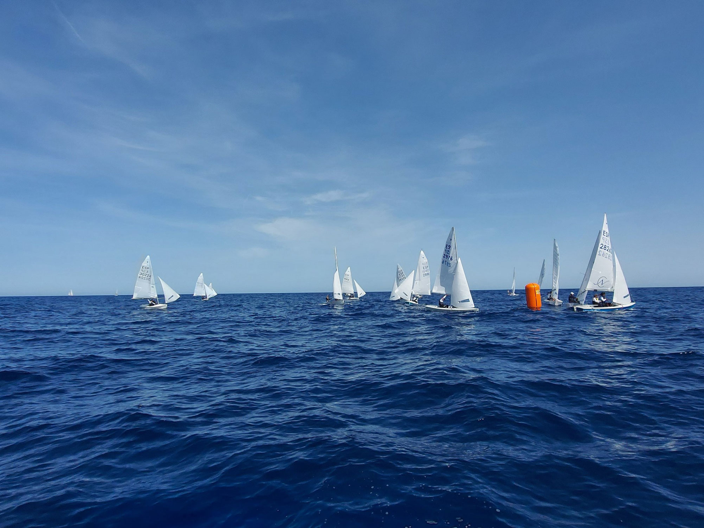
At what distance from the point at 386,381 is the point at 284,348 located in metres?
9.92

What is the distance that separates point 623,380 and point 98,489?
55.8 ft

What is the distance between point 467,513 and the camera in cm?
562

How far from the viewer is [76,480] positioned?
7.00 metres

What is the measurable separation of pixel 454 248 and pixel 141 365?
101ft

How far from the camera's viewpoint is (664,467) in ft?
22.9

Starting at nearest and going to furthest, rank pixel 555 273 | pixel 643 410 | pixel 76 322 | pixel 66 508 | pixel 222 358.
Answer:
pixel 66 508
pixel 643 410
pixel 222 358
pixel 76 322
pixel 555 273

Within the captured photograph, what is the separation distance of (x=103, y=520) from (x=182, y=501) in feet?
4.15

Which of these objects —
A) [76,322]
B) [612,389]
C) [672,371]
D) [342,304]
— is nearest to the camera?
[612,389]

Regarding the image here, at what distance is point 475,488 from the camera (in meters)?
6.28

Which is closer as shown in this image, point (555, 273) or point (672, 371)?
point (672, 371)

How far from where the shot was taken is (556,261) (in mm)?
48099

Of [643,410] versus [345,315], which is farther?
[345,315]

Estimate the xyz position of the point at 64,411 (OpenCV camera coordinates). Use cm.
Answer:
(-961, 497, 1087)

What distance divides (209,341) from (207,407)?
1461 centimetres

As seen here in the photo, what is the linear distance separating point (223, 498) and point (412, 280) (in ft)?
191

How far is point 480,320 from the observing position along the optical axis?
3302 centimetres

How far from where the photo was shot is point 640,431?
28.6 feet

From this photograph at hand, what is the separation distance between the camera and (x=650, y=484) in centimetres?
641

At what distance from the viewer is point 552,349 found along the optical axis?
61.1 ft

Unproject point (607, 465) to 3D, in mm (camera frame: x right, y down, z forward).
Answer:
(5537, 4390, 7034)

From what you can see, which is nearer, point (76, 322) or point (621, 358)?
point (621, 358)

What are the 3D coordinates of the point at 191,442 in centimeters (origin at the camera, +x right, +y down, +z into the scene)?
(-420, 471, 851)
